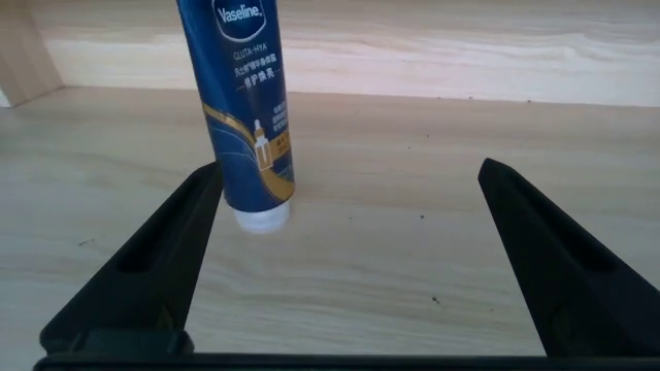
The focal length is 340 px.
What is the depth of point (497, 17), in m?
0.480
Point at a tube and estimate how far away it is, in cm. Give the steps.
Position in the image: (242, 113)
Opposite edges: (205, 118), (286, 109)
Size in pixels = sqrt((286 - 205)^2 + (118 - 109)^2) = 81 px
Physical size: about 5.9 cm
Depth = focal length * physical size / size in pixels = 340 * 5.9 / 81 = 24.8 cm
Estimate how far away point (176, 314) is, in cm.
8.1
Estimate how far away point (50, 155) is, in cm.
40.8
